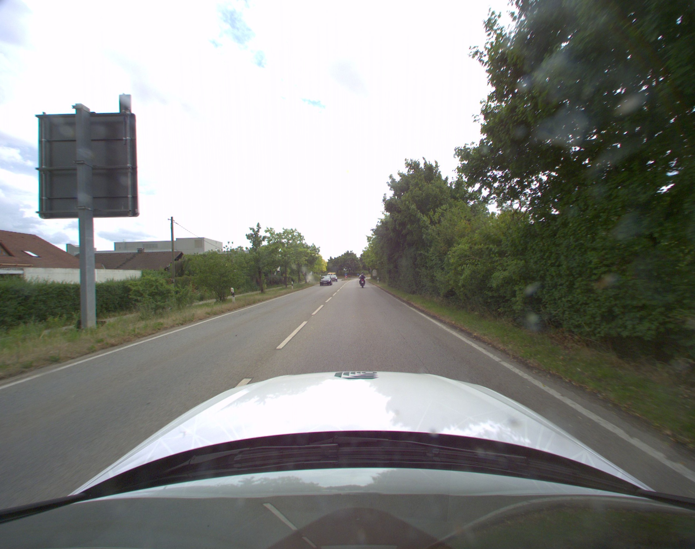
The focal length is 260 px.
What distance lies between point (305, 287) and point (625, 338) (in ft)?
97.1

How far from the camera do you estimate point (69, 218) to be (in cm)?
917

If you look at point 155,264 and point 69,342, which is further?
point 155,264

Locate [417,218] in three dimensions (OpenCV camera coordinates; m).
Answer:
(3.06, -2.55, 12.21)

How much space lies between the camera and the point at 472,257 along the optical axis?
801 cm

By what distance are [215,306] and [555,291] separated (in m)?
14.2

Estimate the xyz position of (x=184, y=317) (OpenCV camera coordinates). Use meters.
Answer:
(-6.48, 1.70, 10.00)

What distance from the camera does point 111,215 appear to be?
360 inches

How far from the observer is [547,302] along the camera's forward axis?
5549 mm

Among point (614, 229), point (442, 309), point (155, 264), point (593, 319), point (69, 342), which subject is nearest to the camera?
point (614, 229)

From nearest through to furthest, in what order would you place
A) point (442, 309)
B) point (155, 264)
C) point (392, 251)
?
point (442, 309) < point (392, 251) < point (155, 264)

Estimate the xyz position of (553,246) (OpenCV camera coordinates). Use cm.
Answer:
(413, -53, 534)

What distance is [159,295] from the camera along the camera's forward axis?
11725 mm

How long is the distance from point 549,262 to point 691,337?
99.0 inches

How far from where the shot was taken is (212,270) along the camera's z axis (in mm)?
15910

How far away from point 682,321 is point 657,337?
72cm

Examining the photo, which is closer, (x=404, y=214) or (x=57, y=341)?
(x=57, y=341)

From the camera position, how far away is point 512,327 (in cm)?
688

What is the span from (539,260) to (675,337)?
2.47 metres

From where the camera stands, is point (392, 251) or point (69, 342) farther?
point (392, 251)

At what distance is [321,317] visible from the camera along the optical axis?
9.20 meters

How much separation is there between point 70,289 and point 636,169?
19.2 meters

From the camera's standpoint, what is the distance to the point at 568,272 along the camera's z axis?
5061 mm
